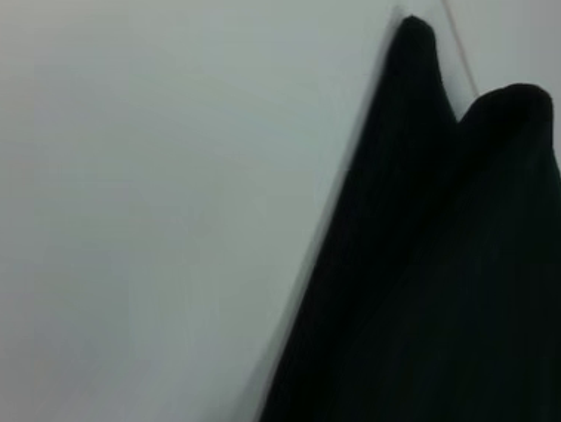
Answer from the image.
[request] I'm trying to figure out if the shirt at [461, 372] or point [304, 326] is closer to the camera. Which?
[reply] Of the shirt at [461, 372] and point [304, 326], the one in front from the camera's view is point [304, 326].
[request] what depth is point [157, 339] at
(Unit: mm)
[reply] Measured from the camera, point [157, 339] is 181 mm away.
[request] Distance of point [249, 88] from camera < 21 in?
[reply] yes
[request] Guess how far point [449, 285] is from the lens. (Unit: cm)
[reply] The distance between the lens and point [449, 285] is 25.6 cm.
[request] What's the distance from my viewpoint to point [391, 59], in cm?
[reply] Looking through the camera, point [391, 59] is about 28.8 cm away.
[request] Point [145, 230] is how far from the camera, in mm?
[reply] Relative to the camera, point [145, 230] sits at a depth of 182 mm.
